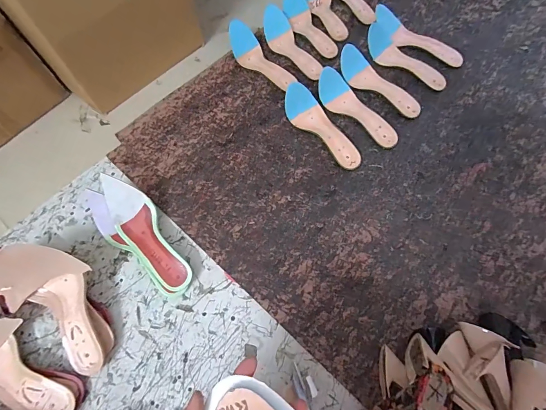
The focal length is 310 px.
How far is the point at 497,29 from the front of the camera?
0.801 m

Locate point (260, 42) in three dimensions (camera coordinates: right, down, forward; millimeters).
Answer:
(-34, -428, 801)

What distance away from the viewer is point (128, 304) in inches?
21.27

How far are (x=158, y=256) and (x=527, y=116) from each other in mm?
827

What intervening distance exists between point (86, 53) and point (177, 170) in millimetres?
282

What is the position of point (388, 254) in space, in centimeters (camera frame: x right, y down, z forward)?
(20.8, 8.7, 56.1)

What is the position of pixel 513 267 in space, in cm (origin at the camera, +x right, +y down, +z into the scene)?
(42.3, 10.8, 54.7)

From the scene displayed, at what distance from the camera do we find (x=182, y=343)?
20.17 inches

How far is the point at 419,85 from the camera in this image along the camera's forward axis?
0.721m

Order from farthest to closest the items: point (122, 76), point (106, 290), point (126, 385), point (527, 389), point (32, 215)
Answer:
point (122, 76)
point (32, 215)
point (106, 290)
point (126, 385)
point (527, 389)

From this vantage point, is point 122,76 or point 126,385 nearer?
point 126,385

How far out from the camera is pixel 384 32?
0.750 m

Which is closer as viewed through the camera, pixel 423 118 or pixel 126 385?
pixel 126 385

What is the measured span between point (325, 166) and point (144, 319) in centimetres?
43.8

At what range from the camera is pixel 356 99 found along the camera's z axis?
68.3cm

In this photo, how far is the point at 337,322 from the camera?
1.694ft

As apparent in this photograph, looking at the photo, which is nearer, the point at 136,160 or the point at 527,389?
the point at 527,389

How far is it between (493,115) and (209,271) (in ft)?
2.263

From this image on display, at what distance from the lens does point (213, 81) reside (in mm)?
750

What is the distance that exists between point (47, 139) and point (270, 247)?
56.4 centimetres

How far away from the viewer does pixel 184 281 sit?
53.1 cm

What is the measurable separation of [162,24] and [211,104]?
0.631ft

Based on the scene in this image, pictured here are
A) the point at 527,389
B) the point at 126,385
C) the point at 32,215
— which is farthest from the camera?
the point at 32,215
